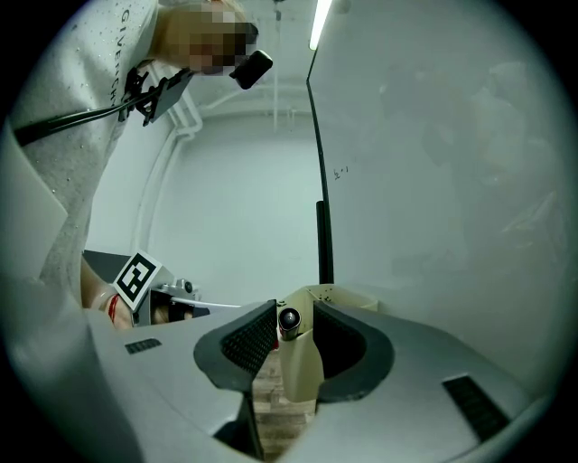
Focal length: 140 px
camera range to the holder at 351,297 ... 16.7 cm.
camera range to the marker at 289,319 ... 10.2 cm.
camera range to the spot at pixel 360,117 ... 14.7 cm.
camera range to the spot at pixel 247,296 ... 139.0 cm.
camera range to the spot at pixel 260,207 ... 158.1 cm.
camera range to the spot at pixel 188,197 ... 151.2 cm.
